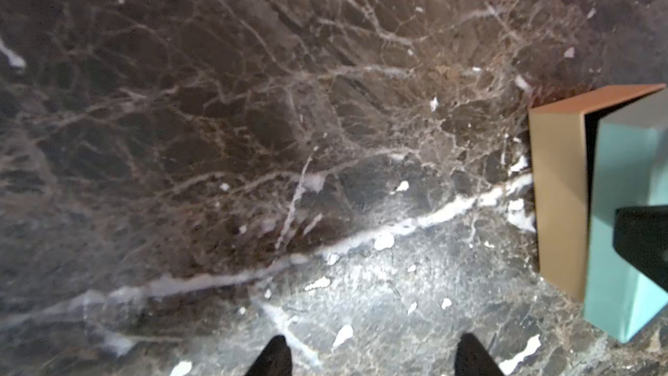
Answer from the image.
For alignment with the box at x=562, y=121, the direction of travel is right.
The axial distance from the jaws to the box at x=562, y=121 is 6.3cm.
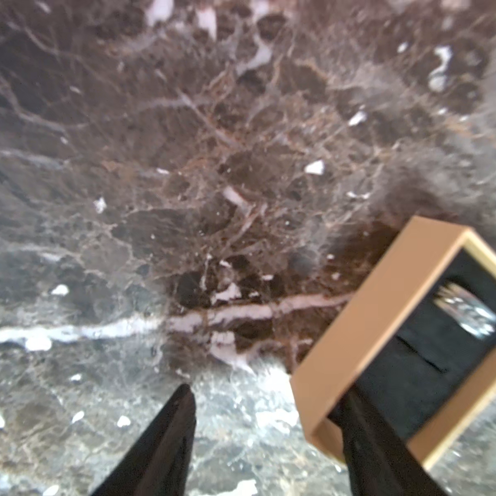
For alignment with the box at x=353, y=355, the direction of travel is right.
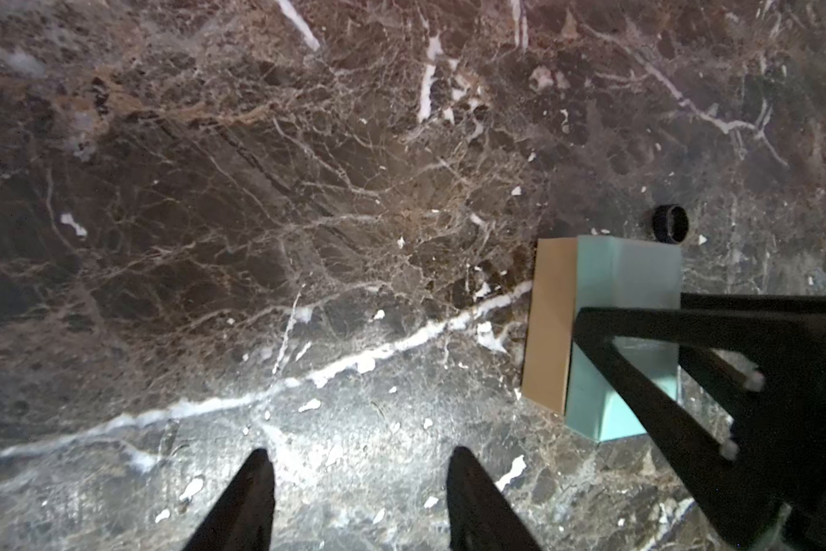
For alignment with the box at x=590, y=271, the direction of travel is right.
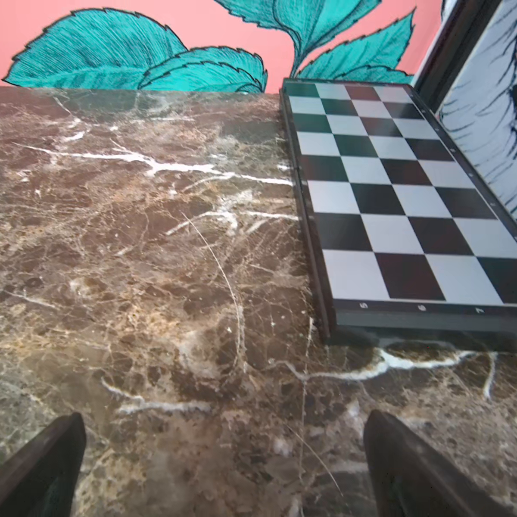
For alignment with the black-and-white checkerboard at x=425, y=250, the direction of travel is right.
